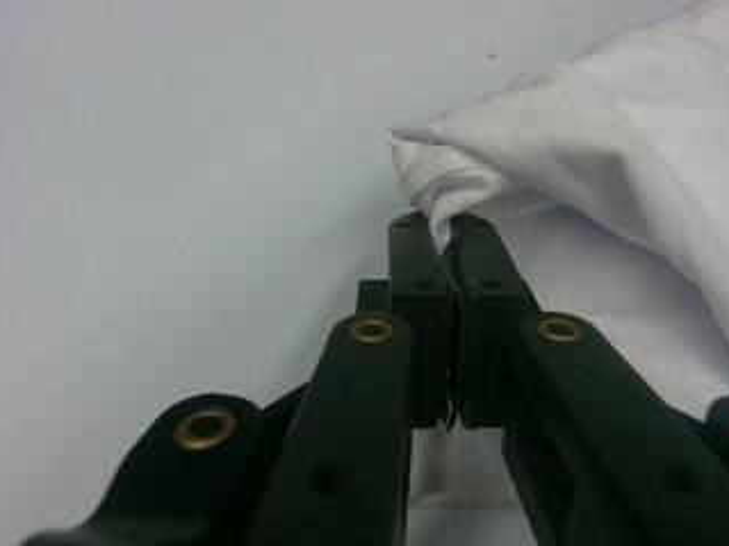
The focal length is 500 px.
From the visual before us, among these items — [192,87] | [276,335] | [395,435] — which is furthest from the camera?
[192,87]

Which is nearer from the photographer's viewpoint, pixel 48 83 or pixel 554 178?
pixel 554 178

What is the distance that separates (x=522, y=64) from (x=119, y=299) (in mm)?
130

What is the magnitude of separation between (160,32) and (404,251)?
0.427 feet

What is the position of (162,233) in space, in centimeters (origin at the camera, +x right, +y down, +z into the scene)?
(-5.1, -1.0, 13.1)

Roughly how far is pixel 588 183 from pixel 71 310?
0.394ft

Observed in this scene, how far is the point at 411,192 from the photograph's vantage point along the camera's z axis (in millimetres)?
101

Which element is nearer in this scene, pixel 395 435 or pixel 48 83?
pixel 395 435

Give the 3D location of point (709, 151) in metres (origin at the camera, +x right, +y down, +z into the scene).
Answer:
(0.075, -0.027, 0.101)

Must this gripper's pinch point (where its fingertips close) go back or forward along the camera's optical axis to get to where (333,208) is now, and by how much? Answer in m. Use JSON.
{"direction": "forward", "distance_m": 0.022}

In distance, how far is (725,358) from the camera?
9.5 centimetres

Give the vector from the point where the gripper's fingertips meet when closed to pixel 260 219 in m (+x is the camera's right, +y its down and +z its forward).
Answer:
(-0.039, -0.009, 0.023)

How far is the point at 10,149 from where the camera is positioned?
0.148 metres

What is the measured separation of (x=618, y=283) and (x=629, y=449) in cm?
7.1

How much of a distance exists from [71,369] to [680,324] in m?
0.138

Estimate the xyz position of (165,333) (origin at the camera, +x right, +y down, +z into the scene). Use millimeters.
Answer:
(-46, 14, 118)

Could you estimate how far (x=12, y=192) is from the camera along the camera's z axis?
0.463ft

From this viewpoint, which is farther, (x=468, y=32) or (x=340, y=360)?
(x=468, y=32)

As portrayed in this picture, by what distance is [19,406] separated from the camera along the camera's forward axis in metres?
0.113

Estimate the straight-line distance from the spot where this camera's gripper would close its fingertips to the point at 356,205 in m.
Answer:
0.029

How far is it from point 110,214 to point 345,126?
0.220 feet

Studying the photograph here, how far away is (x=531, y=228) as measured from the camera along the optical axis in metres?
0.111

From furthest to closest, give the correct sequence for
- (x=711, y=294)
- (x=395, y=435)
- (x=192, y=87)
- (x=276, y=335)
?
(x=192, y=87), (x=276, y=335), (x=711, y=294), (x=395, y=435)

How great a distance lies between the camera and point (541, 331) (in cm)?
7.2

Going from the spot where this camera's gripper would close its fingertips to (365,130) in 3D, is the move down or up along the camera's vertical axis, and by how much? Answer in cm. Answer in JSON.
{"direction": "up", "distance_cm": 3.6}

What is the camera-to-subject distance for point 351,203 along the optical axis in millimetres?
130

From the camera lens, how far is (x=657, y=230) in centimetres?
9.0
